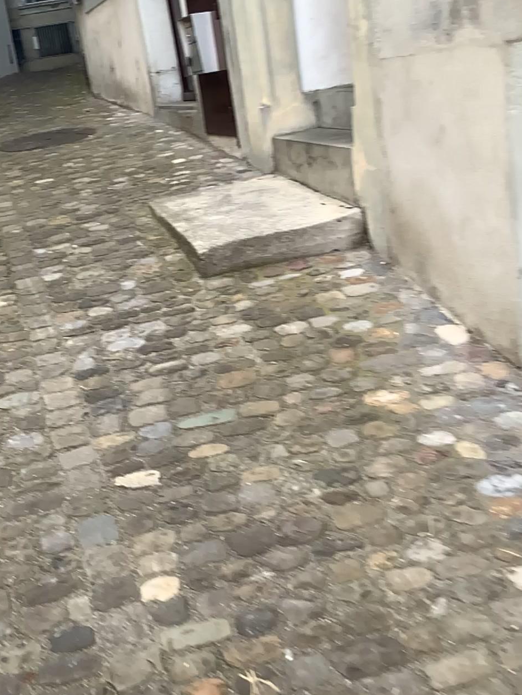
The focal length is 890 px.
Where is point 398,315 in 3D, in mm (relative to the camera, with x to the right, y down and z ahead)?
(435, -103, 2825)

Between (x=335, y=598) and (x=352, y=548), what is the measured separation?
152mm

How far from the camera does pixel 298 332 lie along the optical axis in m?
2.79

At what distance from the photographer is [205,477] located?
2159 mm

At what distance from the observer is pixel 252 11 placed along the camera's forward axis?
4188mm

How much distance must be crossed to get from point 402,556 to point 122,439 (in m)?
0.83

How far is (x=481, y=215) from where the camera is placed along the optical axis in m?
2.51

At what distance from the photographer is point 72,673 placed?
164 cm

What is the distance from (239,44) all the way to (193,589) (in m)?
3.23

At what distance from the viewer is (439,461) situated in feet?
7.02

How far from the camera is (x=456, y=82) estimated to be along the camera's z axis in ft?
8.12

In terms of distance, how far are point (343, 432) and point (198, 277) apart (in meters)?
1.16

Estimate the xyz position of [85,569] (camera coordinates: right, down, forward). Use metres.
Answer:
(-0.37, 0.47, 1.89)

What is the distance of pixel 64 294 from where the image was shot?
128 inches

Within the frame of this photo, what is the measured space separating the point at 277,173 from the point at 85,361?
1866 mm

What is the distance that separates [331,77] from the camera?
14.3 feet

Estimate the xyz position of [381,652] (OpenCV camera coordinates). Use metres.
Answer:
(0.21, 0.54, 1.62)
